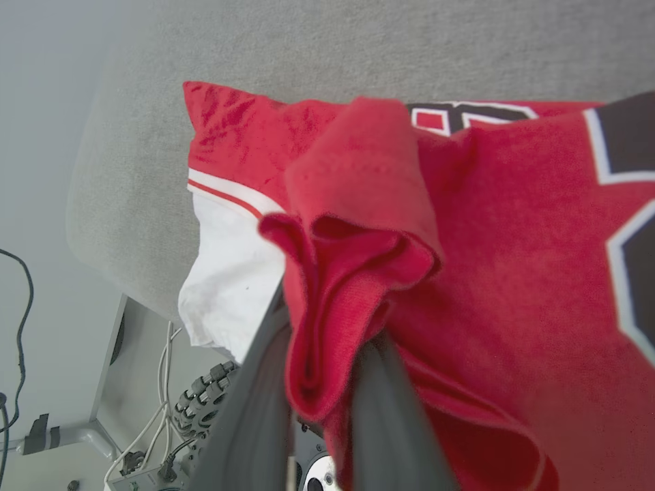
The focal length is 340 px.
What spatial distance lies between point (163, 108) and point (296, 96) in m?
0.203

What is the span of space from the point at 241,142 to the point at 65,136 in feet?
2.226

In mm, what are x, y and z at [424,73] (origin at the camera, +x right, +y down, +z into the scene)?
(48, -86, 165)

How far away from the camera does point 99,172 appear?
45.3cm

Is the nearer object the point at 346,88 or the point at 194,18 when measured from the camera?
the point at 346,88

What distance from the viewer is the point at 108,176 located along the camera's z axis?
0.428 meters

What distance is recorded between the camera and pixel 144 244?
12.97 inches

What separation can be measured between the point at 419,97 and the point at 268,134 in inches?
3.23

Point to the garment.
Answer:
[355,273]

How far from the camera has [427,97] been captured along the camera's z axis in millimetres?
162

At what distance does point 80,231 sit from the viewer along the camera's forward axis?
0.475m

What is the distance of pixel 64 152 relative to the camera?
652 mm

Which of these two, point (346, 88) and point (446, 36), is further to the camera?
point (346, 88)

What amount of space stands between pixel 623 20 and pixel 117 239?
0.446 meters

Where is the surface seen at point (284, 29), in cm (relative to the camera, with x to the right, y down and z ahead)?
(-3.1, -15.9, 23.9)

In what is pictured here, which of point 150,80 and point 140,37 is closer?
point 150,80

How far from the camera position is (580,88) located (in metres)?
0.125

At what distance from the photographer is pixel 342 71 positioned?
0.198 metres
